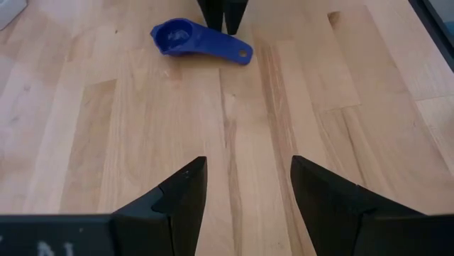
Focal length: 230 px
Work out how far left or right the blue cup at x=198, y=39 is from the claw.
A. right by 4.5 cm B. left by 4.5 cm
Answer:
B
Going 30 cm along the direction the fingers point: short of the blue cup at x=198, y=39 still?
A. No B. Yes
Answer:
A
